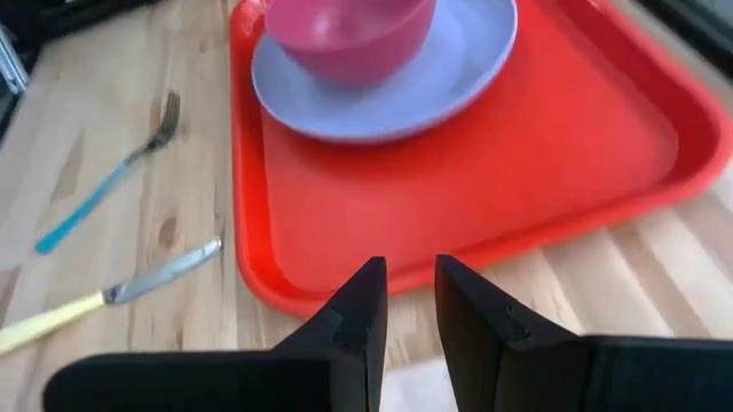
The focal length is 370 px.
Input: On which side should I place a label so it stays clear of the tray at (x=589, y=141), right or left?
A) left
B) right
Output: A)
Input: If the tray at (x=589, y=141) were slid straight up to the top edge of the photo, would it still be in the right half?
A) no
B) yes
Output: B)
